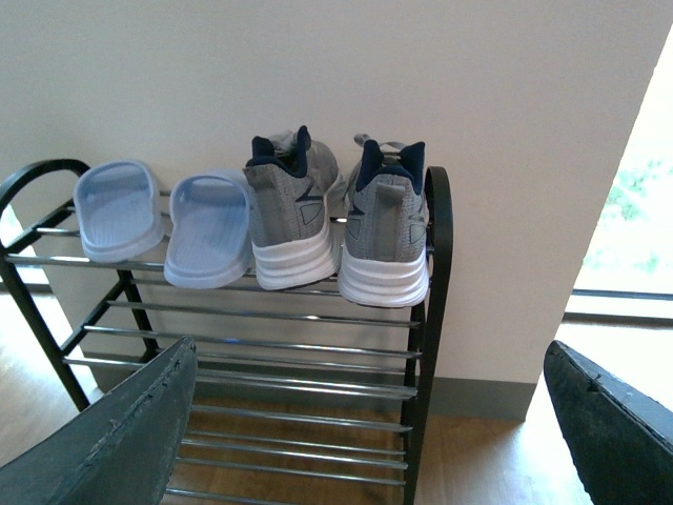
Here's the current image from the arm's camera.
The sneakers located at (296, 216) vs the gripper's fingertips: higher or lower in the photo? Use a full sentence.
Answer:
In the photo, the sneakers located at (296, 216) appears higher than the gripper's fingertips.
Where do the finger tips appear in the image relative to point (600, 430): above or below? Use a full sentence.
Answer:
The finger tips appear above point (600, 430) in the image.
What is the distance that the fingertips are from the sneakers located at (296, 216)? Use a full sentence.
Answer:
Distance from the claw tips to the sneakers located at (296, 216) is estimated at 29.5 cm.
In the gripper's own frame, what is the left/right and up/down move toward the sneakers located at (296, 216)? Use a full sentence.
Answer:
To line the gripper up with the sneakers located at (296, 216) in its own frame, it should move 4.6 cm left and 9.0 cm down.
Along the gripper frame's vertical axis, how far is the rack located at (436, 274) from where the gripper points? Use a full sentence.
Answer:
The gripper's vertical error to the rack located at (436, 274), expressed in its own frame, is 13.1 cm down.
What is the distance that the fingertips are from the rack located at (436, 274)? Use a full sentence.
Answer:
Distance from the claw tips to the rack located at (436, 274) is estimated at 28.8 cm.
